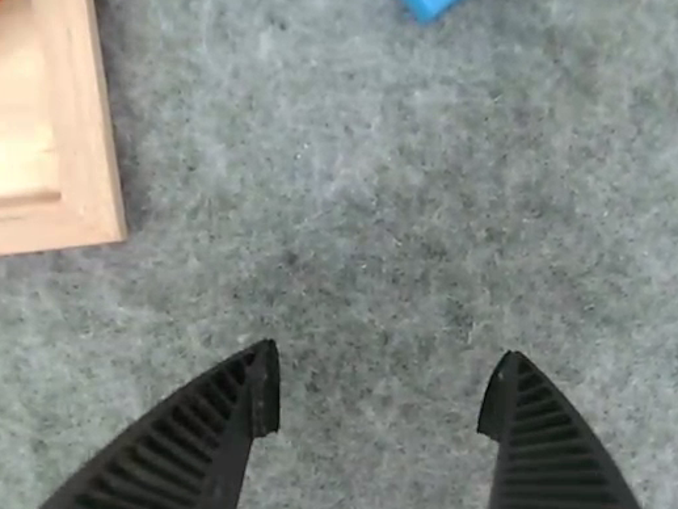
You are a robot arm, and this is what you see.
Q1. What's the depth of the table seen at column 412, row 213 in this frame? Tell me briefly.
A1. Approximately 0.140 metres.

Q2. Compute the depth of the spot at column 340, row 190 in camera coordinates. Tell me briefly.
A2. Its depth is about 0.137 metres.

Q3. Quick one: depth of the spot at column 95, row 80? Tell me briefly.
A3. Depth: 0.118 metres.

Q4. Along the viewing direction, how far away is the spot at column 308, row 399? Tell me briefly.
A4. Depth: 0.139 metres.

